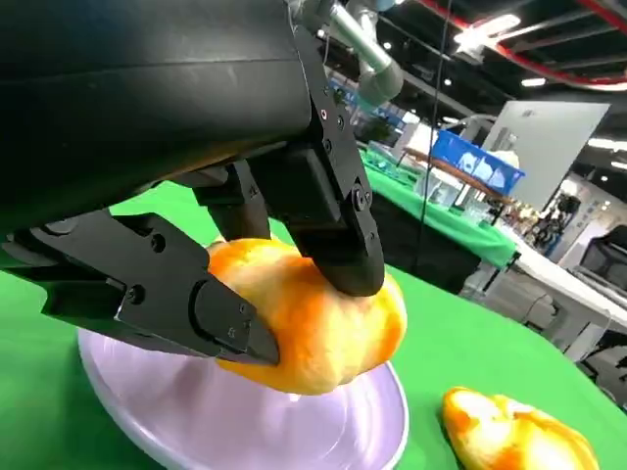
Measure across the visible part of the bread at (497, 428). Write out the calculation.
Real span ≈ 8.2 cm
Edge pixels: (446, 428), (570, 428)
Span in the image = 570 - 446 = 124 px
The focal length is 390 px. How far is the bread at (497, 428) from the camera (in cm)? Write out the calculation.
Depth = focal length × real span / span in the image = 390 × 8.2 / 124 = 25.8 cm
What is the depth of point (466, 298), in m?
0.988
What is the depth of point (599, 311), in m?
1.013
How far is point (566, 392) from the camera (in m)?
0.456
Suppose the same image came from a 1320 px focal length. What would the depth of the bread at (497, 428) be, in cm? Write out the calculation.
Depth = focal length × real span / span in the image = 1320 × 8.2 / 124 = 87.3 cm
